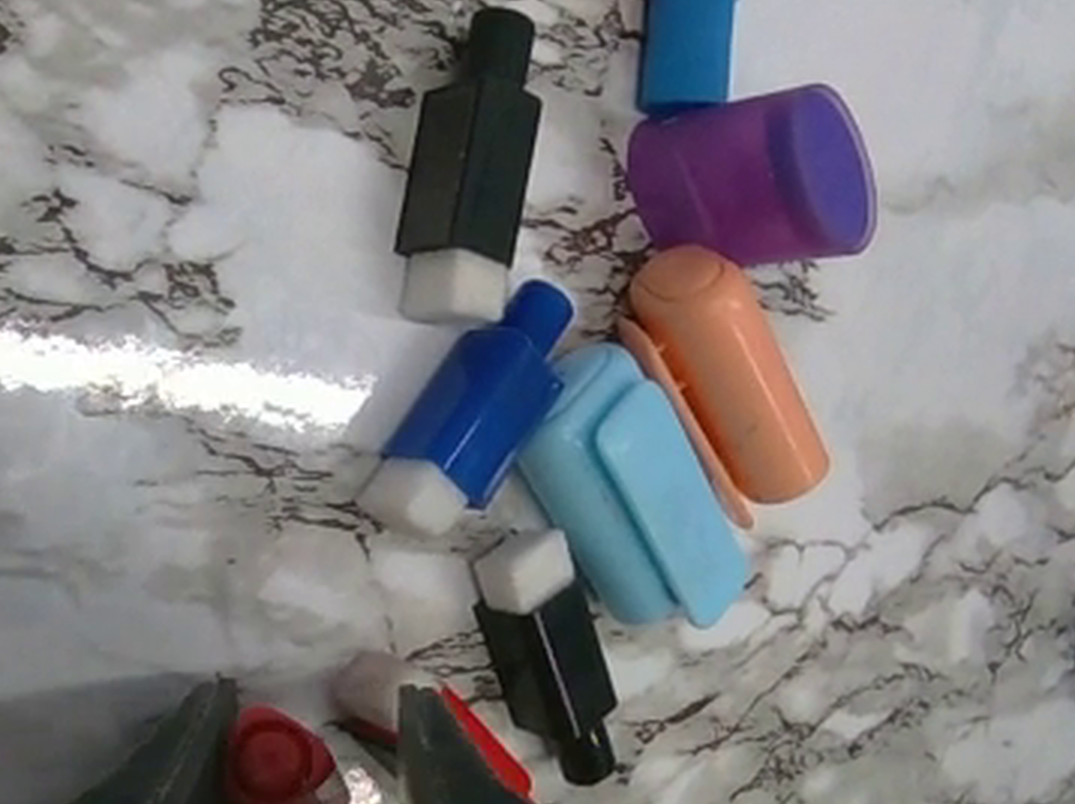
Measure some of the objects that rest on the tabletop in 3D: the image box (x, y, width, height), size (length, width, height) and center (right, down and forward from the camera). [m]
blue marker cap: [522, 345, 226, 282]; [0.045, 0.021, 0.018]; [0.011, 0.015, 0.180] m

